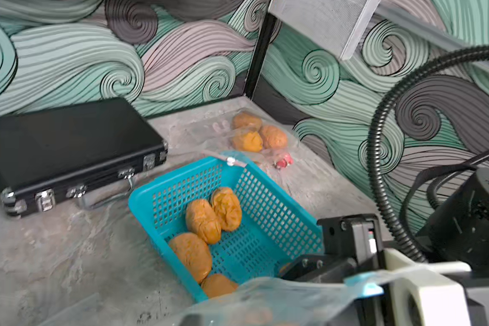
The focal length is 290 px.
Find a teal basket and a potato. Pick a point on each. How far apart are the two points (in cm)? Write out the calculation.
Teal basket: pixel (277, 234), depth ≈ 58.6 cm
Potato: pixel (201, 216), depth ≈ 54.0 cm
Offset across the image ≈ 15.4 cm
Depth offset = 58.6 - 54.0 = 4.6 cm
Distance = √(offset across the image² + depth offset²) = √(15.4² + 4.6²) = 16.1 cm
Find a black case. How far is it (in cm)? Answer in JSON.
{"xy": [54, 153], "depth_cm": 52.5}
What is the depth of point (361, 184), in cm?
90.6
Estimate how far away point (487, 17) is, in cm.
60.3
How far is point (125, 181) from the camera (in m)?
0.605
